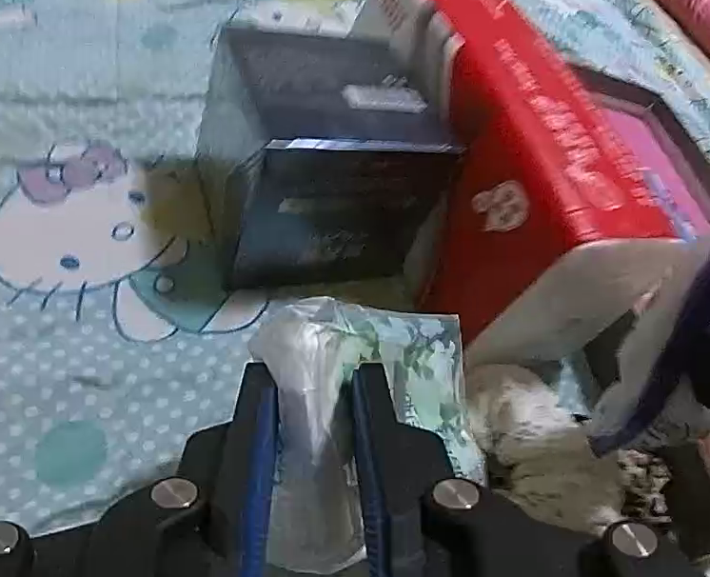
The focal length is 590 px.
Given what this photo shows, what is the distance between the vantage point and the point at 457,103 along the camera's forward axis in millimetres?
204

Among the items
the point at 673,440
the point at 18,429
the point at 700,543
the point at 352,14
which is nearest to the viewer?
the point at 673,440

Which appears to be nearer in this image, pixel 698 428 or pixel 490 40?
pixel 698 428

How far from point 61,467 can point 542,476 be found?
0.472ft

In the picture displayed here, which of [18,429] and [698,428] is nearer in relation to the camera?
[698,428]

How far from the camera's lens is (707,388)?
0.359 ft

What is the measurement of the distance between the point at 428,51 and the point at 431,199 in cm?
6.1

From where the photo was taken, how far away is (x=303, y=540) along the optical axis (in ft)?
0.372

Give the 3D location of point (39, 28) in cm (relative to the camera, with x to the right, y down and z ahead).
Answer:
(-14.9, -12.1, 22.8)

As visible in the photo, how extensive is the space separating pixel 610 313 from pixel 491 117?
0.090 m

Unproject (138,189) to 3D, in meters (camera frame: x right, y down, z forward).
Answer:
(-0.084, -0.038, 0.213)

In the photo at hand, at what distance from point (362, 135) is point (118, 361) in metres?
0.105

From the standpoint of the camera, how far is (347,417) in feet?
0.387

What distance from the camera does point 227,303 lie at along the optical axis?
20.4 centimetres

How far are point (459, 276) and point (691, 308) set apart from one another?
10.5cm

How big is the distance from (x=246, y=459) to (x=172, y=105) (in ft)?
0.656

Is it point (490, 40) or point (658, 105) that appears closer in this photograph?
point (490, 40)

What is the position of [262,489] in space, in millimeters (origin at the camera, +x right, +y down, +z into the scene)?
(-14, 32, 87)

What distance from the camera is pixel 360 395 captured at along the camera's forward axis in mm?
110

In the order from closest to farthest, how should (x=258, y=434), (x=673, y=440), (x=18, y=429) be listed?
(x=258, y=434) < (x=673, y=440) < (x=18, y=429)

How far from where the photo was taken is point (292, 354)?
11.6 centimetres

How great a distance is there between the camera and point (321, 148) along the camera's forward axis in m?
0.173

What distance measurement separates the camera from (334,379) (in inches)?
4.67
